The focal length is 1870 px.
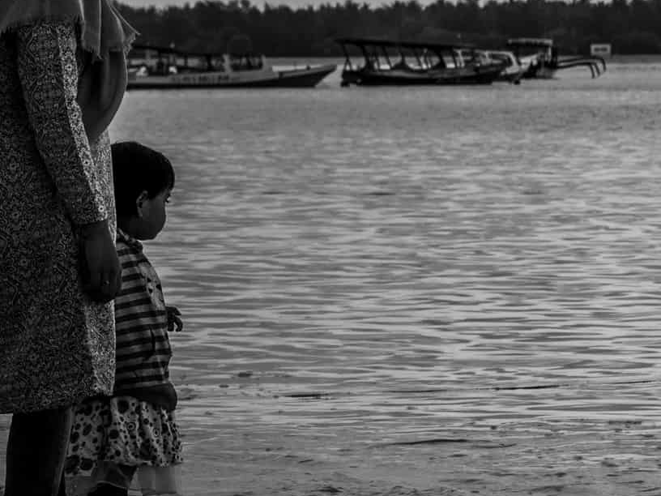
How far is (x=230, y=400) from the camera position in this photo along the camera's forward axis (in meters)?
10.1

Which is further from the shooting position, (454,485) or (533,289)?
(533,289)

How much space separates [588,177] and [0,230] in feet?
96.2

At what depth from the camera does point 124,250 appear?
523cm

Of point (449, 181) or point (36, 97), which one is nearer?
point (36, 97)

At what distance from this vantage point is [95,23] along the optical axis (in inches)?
189

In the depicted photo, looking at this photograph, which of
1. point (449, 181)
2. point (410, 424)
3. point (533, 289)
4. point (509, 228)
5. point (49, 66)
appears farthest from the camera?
point (449, 181)

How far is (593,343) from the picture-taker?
12.2m

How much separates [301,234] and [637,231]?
385cm

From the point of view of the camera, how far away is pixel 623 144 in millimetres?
49644

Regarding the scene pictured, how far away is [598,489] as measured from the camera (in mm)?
7752

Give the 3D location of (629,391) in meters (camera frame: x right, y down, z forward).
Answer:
(1.64, 0.78, 10.28)

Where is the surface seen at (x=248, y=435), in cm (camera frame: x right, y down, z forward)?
(-39, 90, 908)

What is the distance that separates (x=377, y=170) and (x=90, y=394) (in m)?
31.6

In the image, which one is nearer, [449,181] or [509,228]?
[509,228]

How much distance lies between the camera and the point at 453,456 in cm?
851

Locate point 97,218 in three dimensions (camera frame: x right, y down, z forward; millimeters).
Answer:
(-581, -74, 4698)

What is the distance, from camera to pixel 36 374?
480 centimetres

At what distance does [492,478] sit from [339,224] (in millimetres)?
14906

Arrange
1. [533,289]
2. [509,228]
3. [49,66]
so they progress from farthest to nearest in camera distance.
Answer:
[509,228]
[533,289]
[49,66]

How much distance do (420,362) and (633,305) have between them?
327cm

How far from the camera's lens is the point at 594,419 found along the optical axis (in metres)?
9.41

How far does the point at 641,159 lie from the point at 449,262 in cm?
2370
